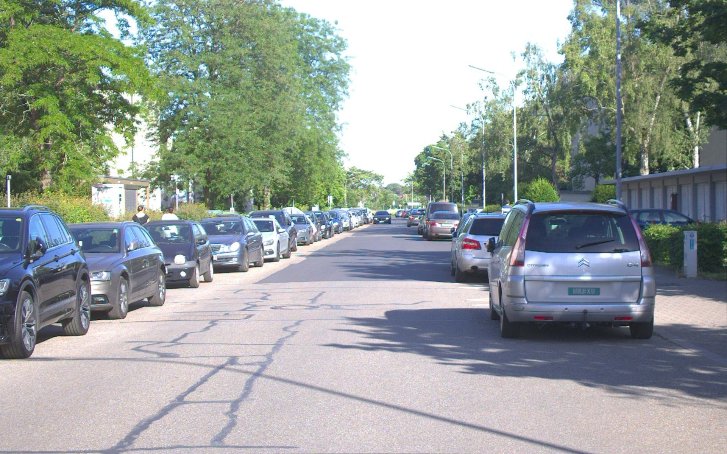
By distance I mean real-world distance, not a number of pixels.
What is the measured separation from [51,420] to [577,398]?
4108 millimetres

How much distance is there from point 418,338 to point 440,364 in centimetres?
266

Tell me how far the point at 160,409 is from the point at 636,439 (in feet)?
11.8

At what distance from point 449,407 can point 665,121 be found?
199 ft

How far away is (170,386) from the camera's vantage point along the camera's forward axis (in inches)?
438

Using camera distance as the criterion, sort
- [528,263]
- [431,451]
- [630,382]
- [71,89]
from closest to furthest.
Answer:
[431,451]
[630,382]
[528,263]
[71,89]

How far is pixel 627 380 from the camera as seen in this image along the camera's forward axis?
37.9 ft

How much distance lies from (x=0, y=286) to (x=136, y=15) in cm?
3425

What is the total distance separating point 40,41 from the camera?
41.8m

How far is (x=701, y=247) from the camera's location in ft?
86.0

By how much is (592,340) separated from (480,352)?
2002 mm

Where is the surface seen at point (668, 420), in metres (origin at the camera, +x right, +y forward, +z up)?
(2.23, 9.40, -1.42)

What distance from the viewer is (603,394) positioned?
35.1ft

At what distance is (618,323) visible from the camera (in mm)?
14646

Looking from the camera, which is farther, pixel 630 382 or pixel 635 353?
pixel 635 353

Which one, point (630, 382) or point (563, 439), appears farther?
point (630, 382)

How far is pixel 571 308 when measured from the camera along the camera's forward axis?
14.5 meters

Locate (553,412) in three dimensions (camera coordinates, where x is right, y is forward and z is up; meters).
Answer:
(1.44, 9.69, -1.42)

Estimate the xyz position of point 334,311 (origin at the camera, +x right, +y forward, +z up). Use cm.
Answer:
(-40, 1957, -133)

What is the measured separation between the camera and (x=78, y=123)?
42726 millimetres

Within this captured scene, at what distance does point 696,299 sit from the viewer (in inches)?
819

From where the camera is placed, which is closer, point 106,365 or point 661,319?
point 106,365

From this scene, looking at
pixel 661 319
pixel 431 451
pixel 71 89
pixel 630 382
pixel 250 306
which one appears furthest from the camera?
pixel 71 89
